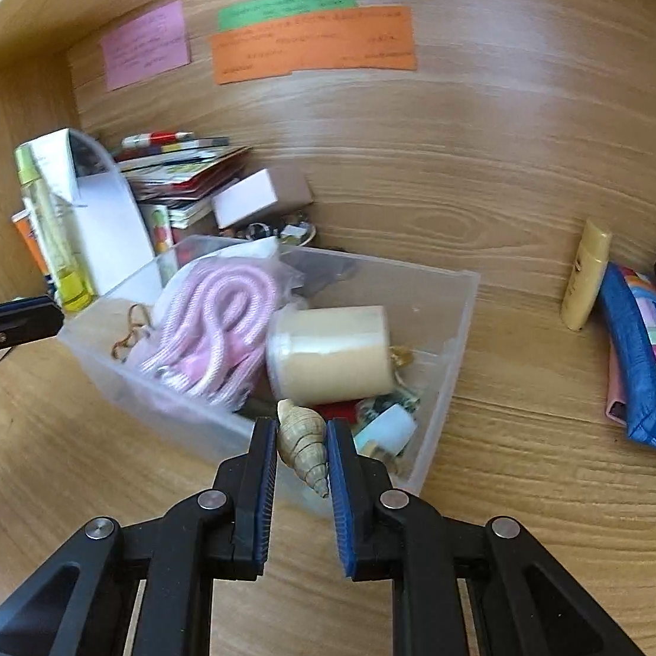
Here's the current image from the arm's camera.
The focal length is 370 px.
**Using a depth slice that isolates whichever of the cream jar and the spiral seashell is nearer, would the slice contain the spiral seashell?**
Yes

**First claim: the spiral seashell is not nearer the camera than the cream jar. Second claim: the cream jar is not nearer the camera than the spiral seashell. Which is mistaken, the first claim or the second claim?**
The first claim

